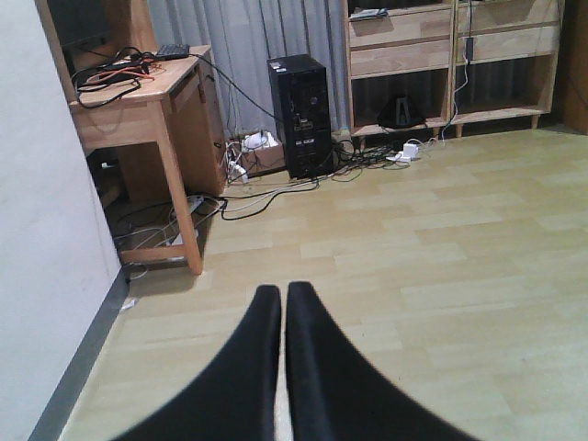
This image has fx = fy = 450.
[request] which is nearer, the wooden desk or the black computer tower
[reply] The wooden desk
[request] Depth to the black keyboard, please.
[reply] 86.5 inches
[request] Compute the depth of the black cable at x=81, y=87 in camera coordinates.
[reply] 64.4 inches
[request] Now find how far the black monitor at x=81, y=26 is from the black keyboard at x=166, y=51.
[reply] 20.4 inches
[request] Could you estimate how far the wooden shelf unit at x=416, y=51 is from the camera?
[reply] 100.6 inches
